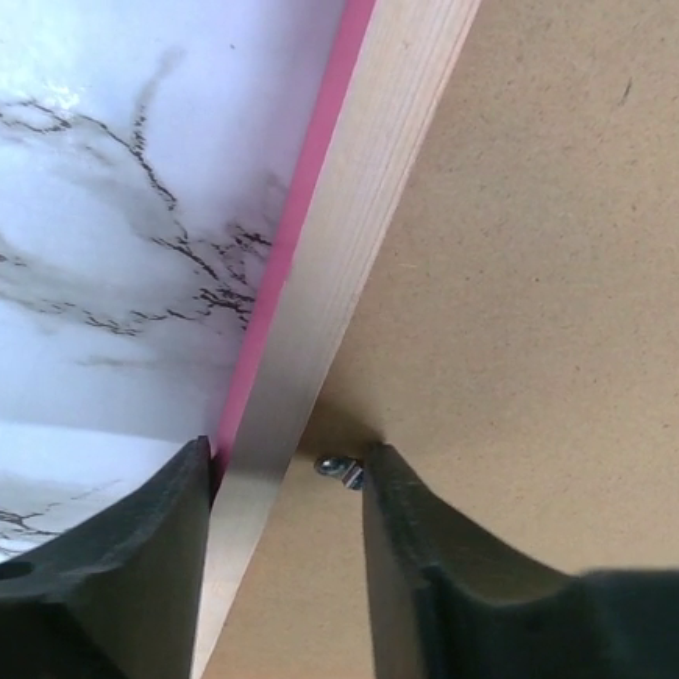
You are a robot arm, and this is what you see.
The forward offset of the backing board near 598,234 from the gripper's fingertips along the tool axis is 19 millimetres.
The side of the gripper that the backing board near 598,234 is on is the right.
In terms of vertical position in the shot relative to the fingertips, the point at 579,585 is further down.
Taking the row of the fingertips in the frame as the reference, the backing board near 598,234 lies above it.
